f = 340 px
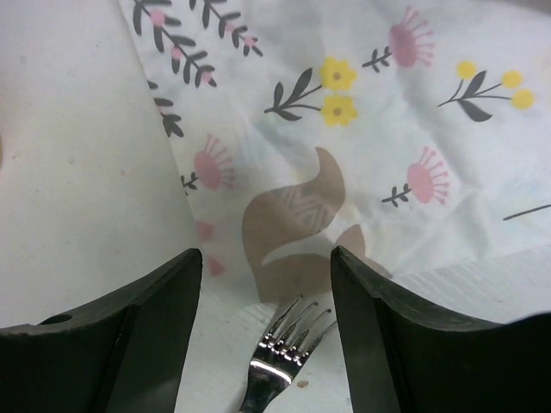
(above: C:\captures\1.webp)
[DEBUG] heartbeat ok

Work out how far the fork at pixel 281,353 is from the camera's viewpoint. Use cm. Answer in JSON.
{"result_cm": 16.7}
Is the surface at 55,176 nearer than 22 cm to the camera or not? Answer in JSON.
{"result": true}
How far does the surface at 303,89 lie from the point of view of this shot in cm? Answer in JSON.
{"result_cm": 14.5}
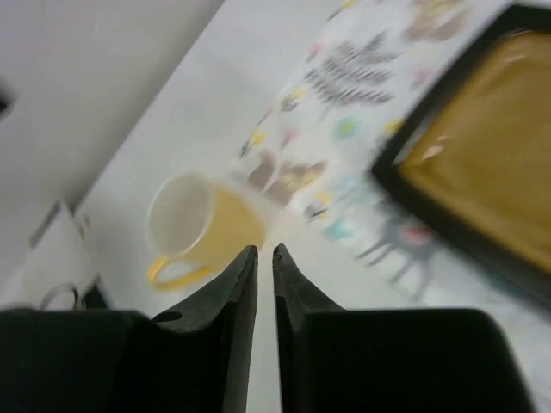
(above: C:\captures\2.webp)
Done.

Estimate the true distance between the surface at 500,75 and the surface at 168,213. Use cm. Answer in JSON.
{"result_cm": 30.4}
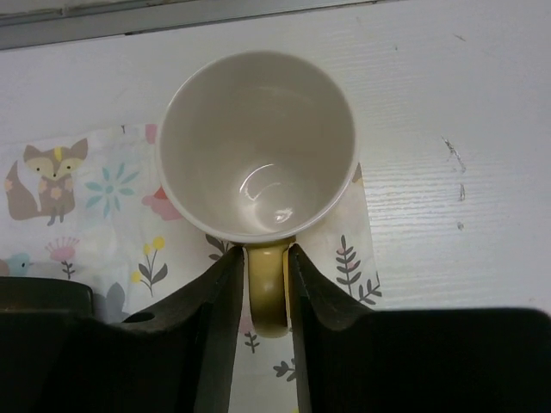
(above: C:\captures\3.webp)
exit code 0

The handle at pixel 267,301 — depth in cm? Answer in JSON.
{"result_cm": 12.8}
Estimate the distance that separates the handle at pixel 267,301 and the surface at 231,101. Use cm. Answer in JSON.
{"result_cm": 8.9}
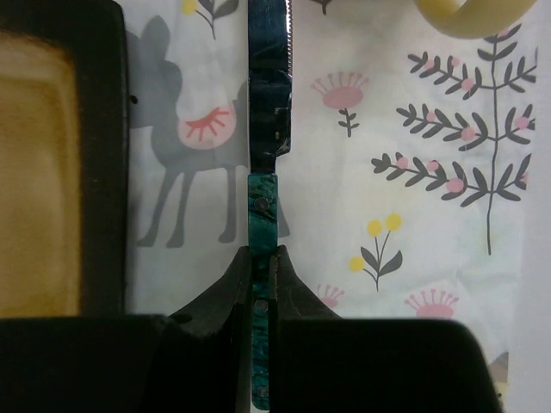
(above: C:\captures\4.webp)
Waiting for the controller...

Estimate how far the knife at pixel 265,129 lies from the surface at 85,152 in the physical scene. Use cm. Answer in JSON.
{"result_cm": 7.7}
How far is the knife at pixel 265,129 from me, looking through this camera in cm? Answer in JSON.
{"result_cm": 13.5}
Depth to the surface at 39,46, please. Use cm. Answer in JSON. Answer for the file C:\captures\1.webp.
{"result_cm": 15.5}
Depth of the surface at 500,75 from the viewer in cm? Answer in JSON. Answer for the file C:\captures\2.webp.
{"result_cm": 27.5}
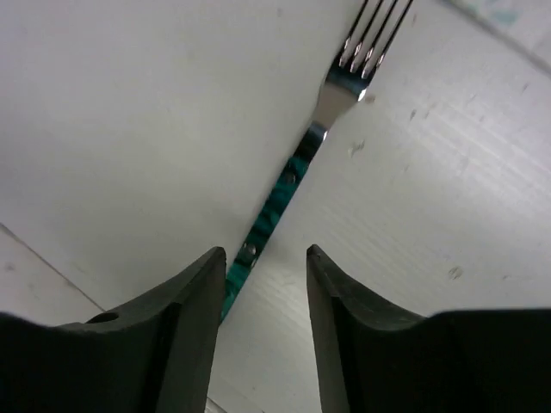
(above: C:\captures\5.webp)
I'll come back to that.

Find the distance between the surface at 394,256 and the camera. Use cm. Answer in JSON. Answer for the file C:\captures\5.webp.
{"result_cm": 18.8}
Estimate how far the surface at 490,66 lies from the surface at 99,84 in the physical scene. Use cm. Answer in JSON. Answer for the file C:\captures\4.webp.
{"result_cm": 16.9}
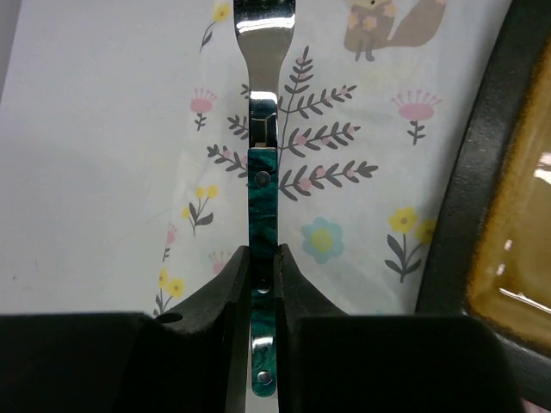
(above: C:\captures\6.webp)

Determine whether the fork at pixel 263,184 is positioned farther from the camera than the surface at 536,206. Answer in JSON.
{"result": false}
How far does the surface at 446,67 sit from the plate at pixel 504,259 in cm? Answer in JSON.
{"result_cm": 10.3}
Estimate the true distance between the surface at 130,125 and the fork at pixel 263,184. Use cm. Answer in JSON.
{"result_cm": 18.0}
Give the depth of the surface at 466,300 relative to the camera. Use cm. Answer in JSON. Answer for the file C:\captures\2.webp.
{"result_cm": 25.5}
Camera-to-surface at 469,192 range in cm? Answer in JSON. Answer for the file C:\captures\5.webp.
{"result_cm": 17.9}
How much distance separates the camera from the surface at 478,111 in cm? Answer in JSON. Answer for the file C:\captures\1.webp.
{"result_cm": 13.9}
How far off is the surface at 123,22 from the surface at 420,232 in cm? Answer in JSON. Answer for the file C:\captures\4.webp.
{"result_cm": 15.7}
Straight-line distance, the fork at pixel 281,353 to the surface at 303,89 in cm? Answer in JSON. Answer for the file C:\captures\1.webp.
{"result_cm": 12.5}
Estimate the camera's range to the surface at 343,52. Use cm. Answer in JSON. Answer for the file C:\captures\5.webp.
{"result_cm": 17.9}
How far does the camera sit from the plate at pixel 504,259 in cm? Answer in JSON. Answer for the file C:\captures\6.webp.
{"result_cm": 16.3}
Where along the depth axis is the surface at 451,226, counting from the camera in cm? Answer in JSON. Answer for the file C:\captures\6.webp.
{"result_cm": 16.0}
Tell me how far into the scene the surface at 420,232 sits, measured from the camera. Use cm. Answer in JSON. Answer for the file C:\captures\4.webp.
{"result_cm": 16.1}
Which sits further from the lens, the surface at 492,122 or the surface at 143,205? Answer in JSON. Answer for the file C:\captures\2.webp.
{"result": "surface at 143,205"}
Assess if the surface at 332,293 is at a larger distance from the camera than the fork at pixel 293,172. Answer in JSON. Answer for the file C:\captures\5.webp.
{"result": false}
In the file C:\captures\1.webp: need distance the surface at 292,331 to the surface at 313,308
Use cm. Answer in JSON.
{"result_cm": 1.6}
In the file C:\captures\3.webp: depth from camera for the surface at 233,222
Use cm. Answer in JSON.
{"result_cm": 18.6}
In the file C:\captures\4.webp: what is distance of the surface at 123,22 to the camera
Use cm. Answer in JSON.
{"result_cm": 13.4}
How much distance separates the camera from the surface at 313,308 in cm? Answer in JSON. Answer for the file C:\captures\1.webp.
{"result_cm": 16.1}
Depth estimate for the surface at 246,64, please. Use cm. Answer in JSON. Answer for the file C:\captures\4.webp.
{"result_cm": 15.0}
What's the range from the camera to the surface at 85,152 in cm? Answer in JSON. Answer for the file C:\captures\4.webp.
{"result_cm": 14.2}
